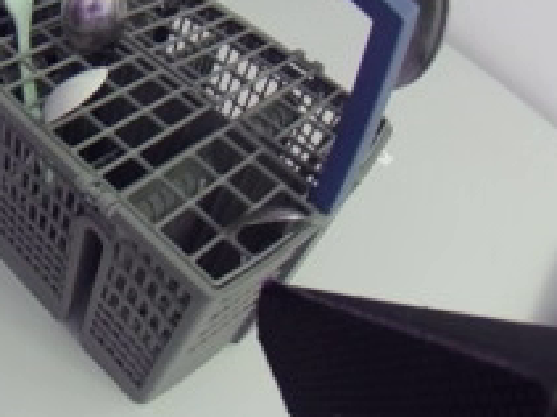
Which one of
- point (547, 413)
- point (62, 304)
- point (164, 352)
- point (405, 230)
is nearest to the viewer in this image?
point (547, 413)

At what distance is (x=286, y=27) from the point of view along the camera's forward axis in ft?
1.857

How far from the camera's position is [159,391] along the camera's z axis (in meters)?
0.276

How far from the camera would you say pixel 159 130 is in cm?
24.0

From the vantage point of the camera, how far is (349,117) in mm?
213

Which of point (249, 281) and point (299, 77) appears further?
point (299, 77)

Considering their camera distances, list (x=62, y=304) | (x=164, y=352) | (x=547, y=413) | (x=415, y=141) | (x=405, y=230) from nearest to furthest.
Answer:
1. (x=547, y=413)
2. (x=164, y=352)
3. (x=62, y=304)
4. (x=405, y=230)
5. (x=415, y=141)

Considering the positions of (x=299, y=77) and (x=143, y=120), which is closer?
(x=143, y=120)

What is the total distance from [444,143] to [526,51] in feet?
0.698

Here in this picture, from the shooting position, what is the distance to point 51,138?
8.41 inches

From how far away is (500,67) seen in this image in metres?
0.666

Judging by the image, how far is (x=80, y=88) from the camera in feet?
0.658

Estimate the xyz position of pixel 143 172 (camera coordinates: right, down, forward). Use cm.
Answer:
(-5.2, -1.4, 22.9)

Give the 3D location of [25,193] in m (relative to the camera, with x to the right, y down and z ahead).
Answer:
(-0.111, -0.005, 0.249)

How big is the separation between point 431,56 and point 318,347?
0.624 feet

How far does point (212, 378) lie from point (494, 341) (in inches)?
10.32

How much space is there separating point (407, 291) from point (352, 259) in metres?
0.045

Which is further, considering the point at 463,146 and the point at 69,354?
the point at 463,146

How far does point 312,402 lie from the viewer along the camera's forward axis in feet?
0.301

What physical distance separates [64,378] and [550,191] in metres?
0.472

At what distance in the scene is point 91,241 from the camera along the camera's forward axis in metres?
0.241

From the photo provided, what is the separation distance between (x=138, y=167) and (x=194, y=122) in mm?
33

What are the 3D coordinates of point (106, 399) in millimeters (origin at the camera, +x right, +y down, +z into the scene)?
(-80, 96, 279)
